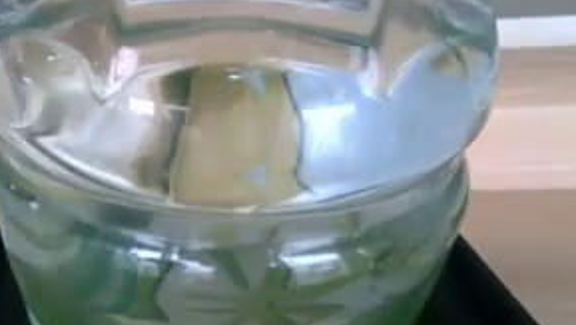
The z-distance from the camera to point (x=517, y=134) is 57 cm.
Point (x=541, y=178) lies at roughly 59 cm from the camera.
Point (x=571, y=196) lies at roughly 58 cm from the camera.
